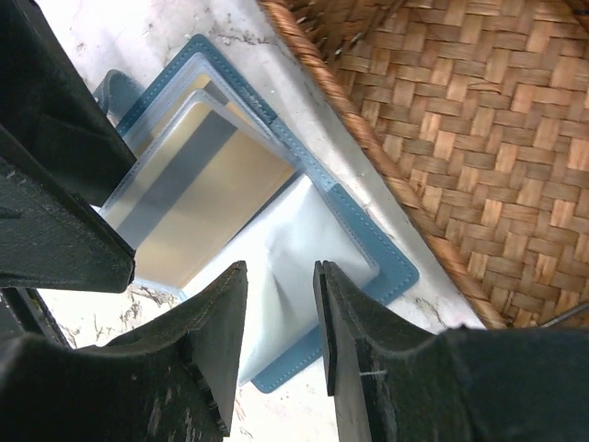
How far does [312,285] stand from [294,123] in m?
0.076

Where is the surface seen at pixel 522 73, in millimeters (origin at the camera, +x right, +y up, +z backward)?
(92, 62, -146)

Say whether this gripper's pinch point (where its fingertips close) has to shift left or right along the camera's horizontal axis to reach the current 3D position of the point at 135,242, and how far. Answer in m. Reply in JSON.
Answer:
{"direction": "left", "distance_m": 0.059}

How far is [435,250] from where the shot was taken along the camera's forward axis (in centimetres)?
8.9

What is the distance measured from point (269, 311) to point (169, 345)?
105mm

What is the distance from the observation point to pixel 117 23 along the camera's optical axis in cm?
18.7

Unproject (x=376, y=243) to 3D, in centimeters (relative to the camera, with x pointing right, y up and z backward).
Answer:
(3.7, -0.9, -16.7)

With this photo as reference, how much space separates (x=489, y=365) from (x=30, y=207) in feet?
0.327

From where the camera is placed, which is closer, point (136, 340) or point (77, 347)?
point (136, 340)

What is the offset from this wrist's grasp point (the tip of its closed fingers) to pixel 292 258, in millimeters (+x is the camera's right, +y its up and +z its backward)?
(3, 4, -16)

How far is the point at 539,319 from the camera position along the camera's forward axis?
155mm

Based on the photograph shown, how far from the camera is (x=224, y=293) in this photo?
4.28 inches

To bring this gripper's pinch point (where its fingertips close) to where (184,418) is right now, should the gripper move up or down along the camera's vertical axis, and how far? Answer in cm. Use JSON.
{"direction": "down", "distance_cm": 1.9}

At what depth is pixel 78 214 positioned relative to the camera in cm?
9.4

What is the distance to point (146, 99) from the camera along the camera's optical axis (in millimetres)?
182

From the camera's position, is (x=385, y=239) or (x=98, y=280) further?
(x=385, y=239)

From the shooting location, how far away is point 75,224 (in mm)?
93

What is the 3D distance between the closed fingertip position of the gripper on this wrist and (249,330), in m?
0.043

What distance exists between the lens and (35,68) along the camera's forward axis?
115 millimetres

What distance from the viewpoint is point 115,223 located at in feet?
0.439

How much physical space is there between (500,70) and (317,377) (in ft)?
0.541

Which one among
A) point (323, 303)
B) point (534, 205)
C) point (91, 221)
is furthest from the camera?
point (534, 205)

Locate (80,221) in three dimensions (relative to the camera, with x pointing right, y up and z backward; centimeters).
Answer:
(-5.7, 0.1, -9.4)

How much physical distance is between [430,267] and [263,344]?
8.6 cm

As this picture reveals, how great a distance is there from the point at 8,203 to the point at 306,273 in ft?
0.360

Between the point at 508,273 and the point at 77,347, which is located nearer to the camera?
the point at 508,273

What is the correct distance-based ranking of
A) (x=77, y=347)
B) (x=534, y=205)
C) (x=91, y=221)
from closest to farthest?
(x=91, y=221) < (x=534, y=205) < (x=77, y=347)
